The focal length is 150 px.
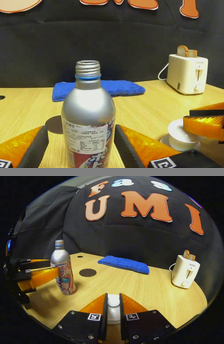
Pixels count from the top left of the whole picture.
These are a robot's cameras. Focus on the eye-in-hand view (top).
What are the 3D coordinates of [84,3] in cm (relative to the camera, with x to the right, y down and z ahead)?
(-7.8, -30.4, 40.0)

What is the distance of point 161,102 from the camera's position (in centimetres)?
41.3

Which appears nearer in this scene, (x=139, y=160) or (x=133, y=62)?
(x=139, y=160)

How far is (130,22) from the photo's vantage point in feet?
1.570

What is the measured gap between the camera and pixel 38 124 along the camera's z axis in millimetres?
278

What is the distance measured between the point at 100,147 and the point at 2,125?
25.9 cm

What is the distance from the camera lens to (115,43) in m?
0.499

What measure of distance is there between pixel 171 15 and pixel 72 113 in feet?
2.071

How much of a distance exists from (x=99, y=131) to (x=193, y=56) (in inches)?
19.96

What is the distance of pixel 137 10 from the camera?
18.22 inches

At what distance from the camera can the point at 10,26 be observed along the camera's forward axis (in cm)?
36.3

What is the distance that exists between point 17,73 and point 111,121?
47.8 cm

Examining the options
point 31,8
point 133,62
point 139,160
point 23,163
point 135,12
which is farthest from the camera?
point 133,62

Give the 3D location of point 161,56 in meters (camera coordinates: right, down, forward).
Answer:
(0.228, -0.131, 0.610)

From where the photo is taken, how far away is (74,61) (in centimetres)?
48.7

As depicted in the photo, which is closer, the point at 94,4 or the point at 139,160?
the point at 139,160

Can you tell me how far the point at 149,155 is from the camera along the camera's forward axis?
0.322 ft
